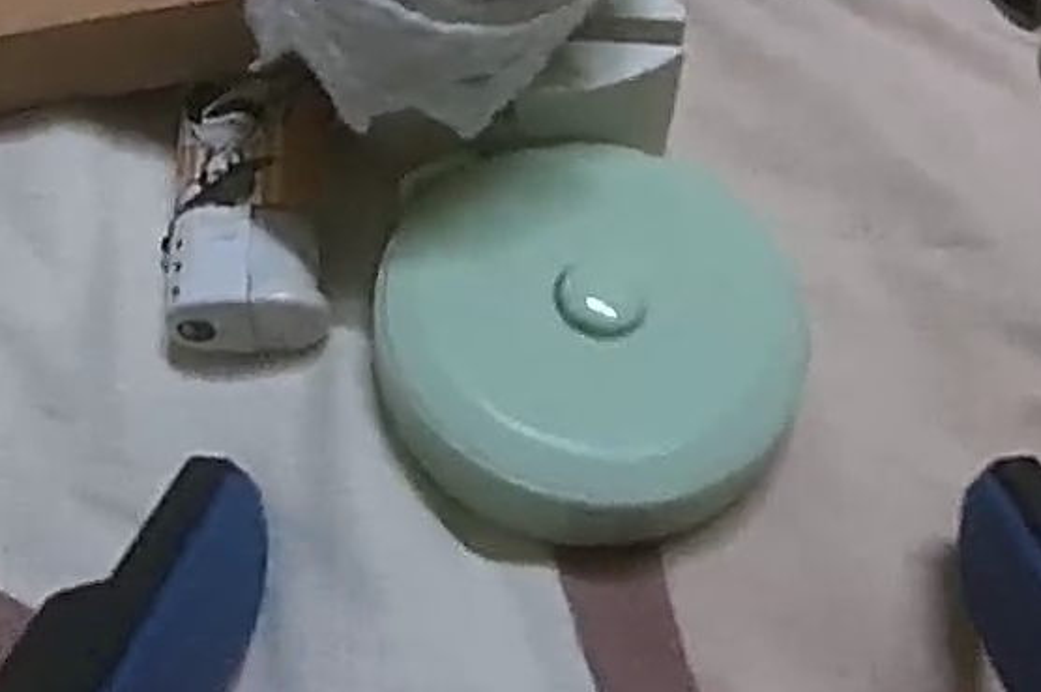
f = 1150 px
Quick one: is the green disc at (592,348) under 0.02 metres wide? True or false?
False
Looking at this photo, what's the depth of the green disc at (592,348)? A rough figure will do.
Depth: 0.12 metres.
